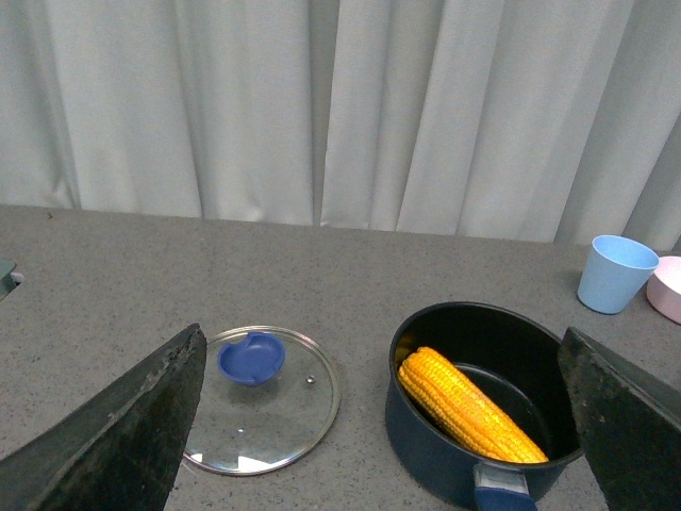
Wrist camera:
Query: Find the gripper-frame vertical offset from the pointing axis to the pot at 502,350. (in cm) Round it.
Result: down by 22 cm
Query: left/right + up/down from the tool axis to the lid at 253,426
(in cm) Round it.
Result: left by 9 cm; down by 26 cm
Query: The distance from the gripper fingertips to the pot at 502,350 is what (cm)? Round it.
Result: 37 cm
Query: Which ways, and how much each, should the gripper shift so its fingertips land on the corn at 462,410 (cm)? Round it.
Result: right by 9 cm; down by 22 cm; forward by 16 cm
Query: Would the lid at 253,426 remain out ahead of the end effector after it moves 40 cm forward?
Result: no
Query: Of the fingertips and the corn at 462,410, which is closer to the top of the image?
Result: the fingertips
